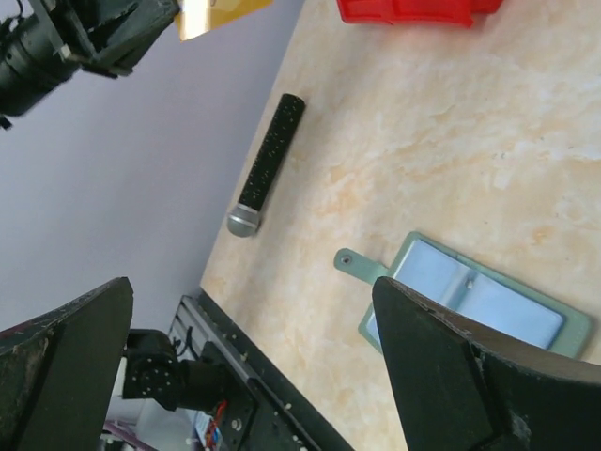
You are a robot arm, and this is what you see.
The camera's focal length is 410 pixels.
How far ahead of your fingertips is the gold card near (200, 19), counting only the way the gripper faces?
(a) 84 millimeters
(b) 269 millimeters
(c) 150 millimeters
b

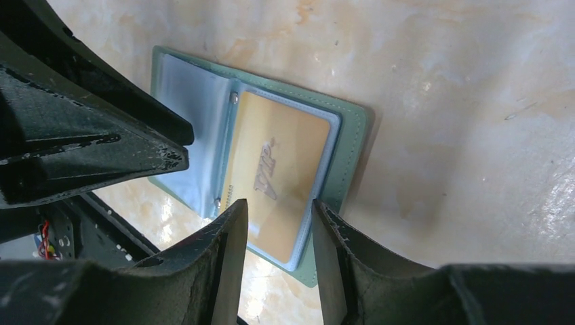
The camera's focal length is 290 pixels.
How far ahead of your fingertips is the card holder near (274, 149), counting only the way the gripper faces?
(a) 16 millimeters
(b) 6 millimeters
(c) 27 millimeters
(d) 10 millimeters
c

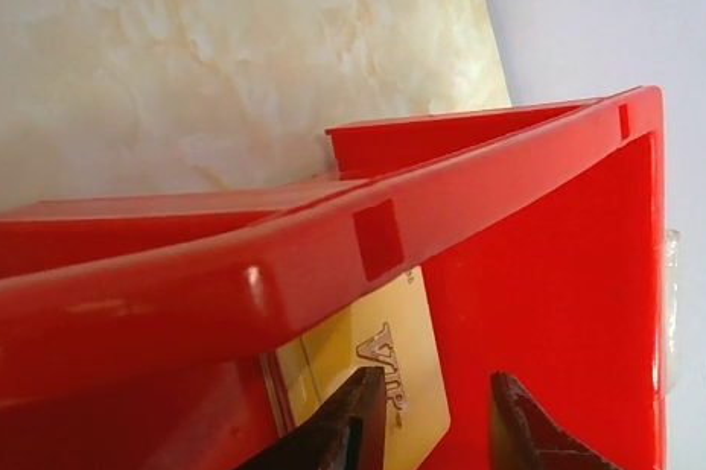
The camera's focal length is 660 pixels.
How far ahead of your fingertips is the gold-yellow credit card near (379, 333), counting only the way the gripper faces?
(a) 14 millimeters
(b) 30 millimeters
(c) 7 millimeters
b

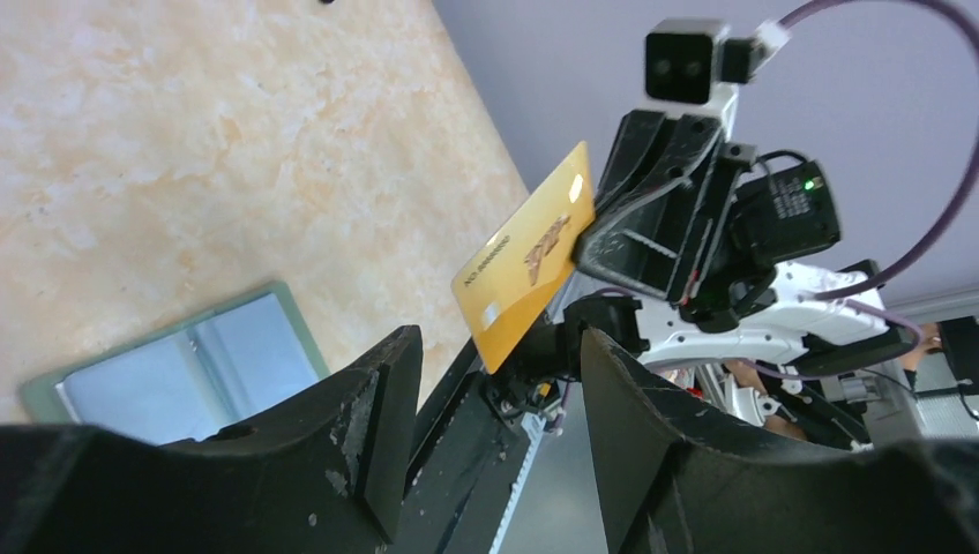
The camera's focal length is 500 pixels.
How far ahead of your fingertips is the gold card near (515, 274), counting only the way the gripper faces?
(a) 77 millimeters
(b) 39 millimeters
b

